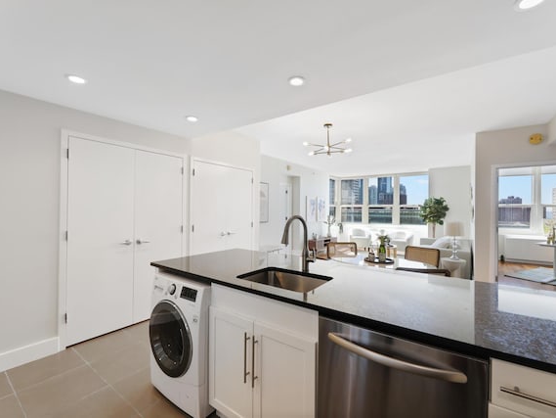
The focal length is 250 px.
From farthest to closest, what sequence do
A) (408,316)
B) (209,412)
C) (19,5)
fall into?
(209,412) > (19,5) > (408,316)

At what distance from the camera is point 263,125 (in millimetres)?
3616

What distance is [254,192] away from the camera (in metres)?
4.32

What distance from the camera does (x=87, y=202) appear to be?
8.16ft

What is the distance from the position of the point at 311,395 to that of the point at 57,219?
8.53 ft

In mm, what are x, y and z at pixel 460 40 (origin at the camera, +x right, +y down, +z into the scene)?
(1022, -941, 1400)

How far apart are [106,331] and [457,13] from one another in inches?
147

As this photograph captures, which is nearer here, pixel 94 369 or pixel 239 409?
pixel 239 409

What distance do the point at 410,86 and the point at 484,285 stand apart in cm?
192

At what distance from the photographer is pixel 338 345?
39.9 inches

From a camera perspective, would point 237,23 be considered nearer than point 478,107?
Yes

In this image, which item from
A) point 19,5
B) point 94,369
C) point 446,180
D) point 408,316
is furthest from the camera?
point 446,180

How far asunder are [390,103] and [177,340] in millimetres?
3053

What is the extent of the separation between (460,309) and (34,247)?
3.13 metres

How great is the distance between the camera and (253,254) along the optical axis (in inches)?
91.9

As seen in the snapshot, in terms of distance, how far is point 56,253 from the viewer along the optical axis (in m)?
2.32

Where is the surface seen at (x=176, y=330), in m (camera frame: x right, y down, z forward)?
(-0.66, 0.79, 1.64)

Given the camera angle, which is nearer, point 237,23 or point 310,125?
point 237,23

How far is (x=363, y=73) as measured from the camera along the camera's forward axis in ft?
5.79

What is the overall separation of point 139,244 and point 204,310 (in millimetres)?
1782

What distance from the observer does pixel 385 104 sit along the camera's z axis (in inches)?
113

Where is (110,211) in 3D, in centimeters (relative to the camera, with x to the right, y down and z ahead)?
(-176, 3, 265)

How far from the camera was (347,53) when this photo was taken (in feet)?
5.06
